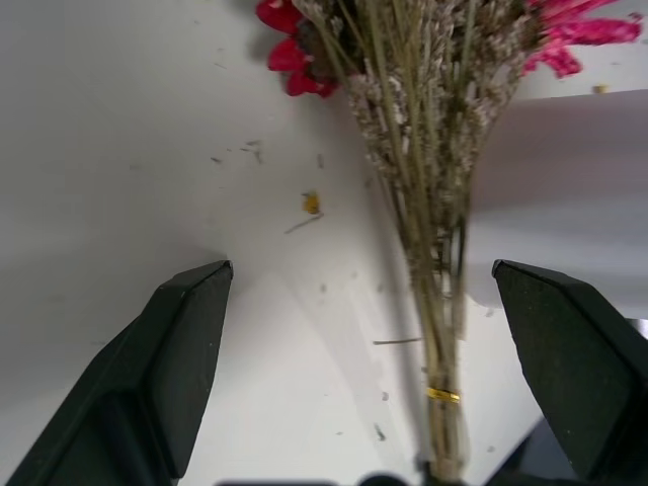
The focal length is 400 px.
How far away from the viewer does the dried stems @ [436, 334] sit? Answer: 124 mm
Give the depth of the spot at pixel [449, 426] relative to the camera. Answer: 141 mm
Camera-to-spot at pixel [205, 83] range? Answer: 102 mm
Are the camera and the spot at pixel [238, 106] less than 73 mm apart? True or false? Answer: False
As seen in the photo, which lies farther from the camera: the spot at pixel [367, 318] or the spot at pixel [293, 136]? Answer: The spot at pixel [367, 318]
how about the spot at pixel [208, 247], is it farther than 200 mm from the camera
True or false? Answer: False
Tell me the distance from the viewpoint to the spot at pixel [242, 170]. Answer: 110 mm
